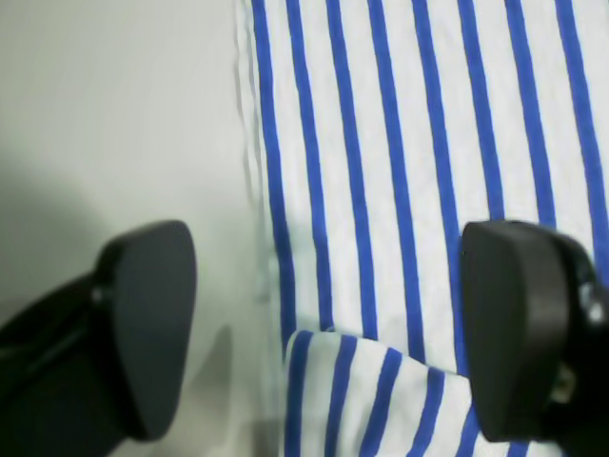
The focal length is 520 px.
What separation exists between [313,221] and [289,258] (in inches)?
0.74

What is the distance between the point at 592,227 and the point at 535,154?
0.034m

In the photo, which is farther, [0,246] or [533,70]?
[0,246]

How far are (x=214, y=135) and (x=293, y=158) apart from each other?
4.1 cm

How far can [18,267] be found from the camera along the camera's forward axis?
0.272 metres

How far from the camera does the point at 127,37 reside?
268 millimetres

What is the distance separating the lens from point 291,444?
0.209 metres

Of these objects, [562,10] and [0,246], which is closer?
[562,10]

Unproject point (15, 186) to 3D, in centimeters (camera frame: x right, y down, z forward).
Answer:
(-15.0, -2.1, 28.0)

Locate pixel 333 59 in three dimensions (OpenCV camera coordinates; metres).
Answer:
(0.013, -0.072, 0.226)

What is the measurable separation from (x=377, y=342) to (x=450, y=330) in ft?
0.096

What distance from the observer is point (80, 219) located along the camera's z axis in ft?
0.862

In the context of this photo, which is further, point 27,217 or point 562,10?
point 27,217

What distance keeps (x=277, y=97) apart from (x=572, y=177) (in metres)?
0.126

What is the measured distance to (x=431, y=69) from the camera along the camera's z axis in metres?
0.211

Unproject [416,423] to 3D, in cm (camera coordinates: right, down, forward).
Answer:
(4.3, 7.5, 19.3)

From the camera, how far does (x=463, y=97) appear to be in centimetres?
20.4

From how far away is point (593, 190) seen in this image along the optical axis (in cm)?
18.3

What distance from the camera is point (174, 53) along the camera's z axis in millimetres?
256

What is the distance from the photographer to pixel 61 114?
27.7 centimetres

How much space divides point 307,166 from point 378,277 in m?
0.057
